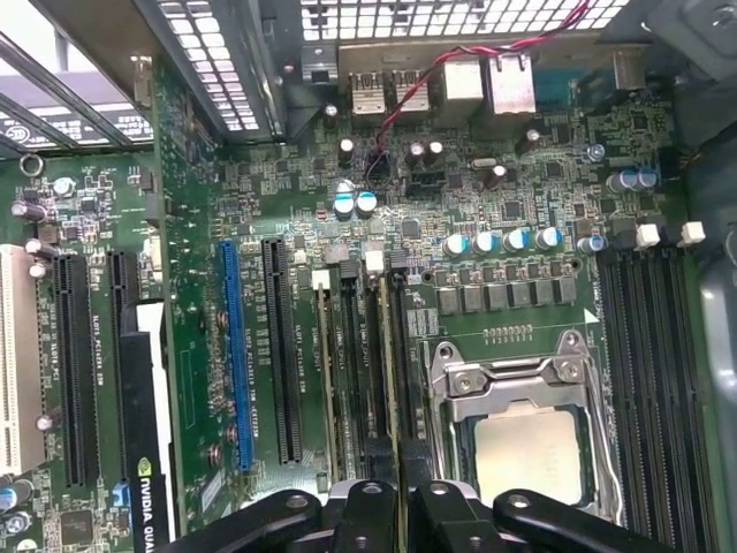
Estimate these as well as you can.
Question: depth of the CPU socket at column 525, row 444
In cm, please. A rough figure will do.
Answer: 19

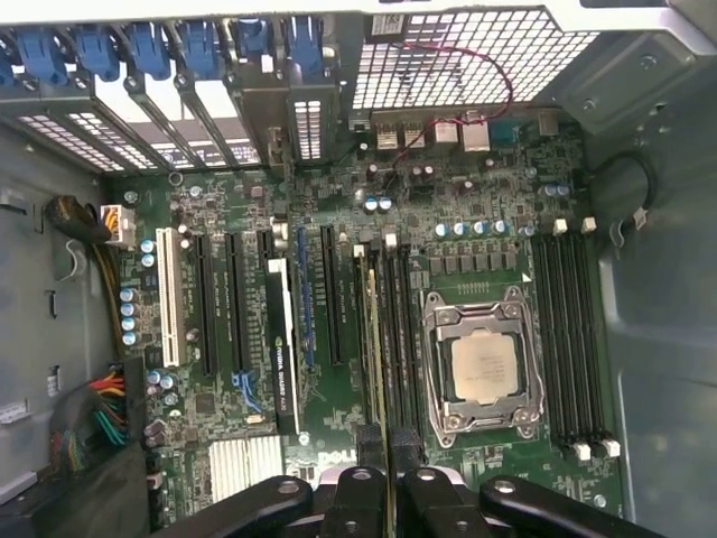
Question: depth of the point at column 114, row 211
In cm, please. A rough figure will do.
Answer: 26

